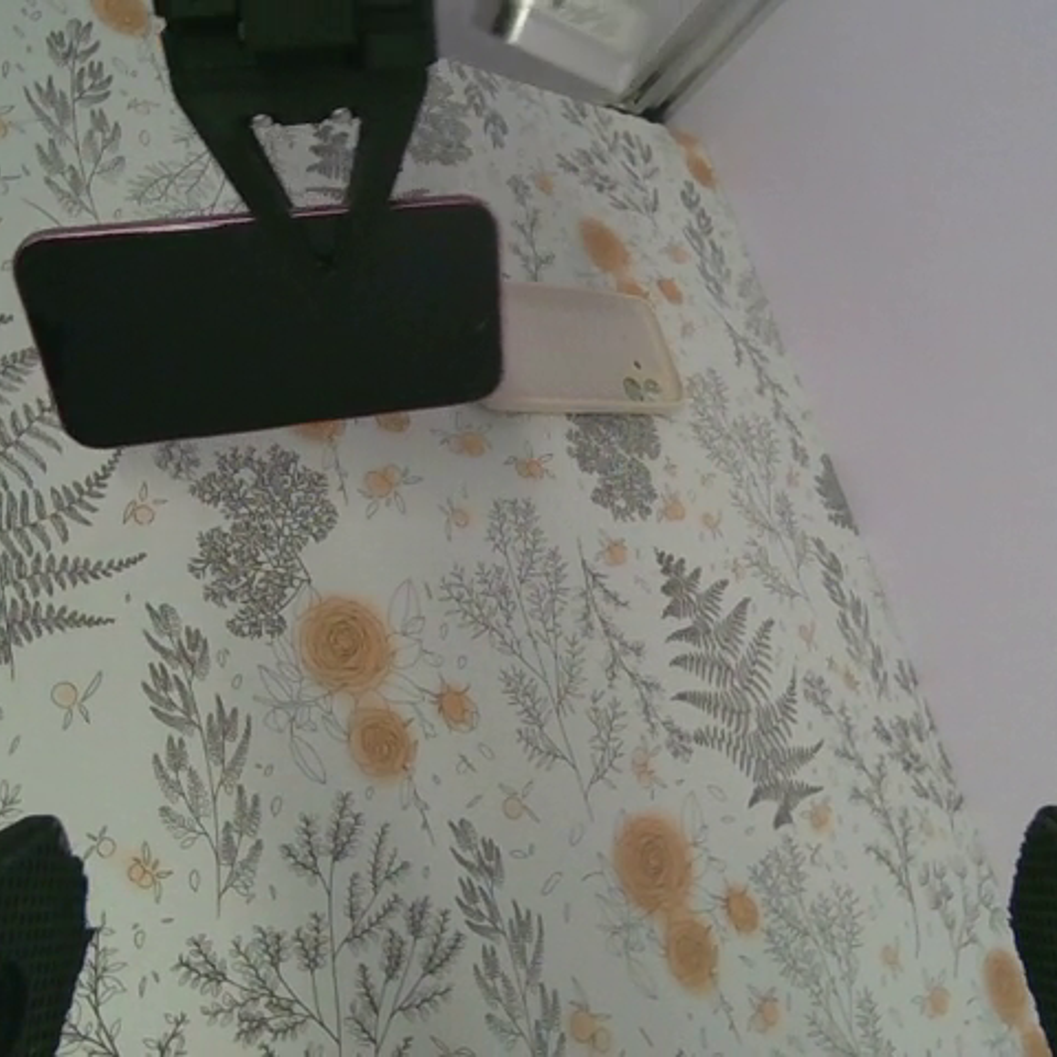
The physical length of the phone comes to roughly 0.14 m.
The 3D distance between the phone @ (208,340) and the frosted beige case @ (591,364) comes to 0.27 m.
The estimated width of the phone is 0.07 m.
